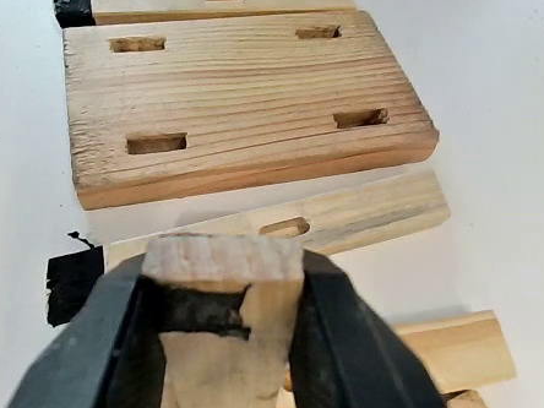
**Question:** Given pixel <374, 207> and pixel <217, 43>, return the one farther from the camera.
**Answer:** Pixel <217, 43>.

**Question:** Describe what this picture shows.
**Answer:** A gripper with dark fingers holds a pale wooden piece in the foreground, above a white surface where a wooden board with four slots and several other wooden pieces are lying.

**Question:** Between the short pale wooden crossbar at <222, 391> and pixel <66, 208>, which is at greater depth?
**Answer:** Pixel <66, 208>.

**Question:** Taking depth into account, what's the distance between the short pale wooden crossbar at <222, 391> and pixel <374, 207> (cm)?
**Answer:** 15.9 centimetres.

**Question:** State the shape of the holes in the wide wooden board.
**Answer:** The holes are narrow rectangular slots.

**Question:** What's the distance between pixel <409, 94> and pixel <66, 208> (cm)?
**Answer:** 23.6 centimetres.

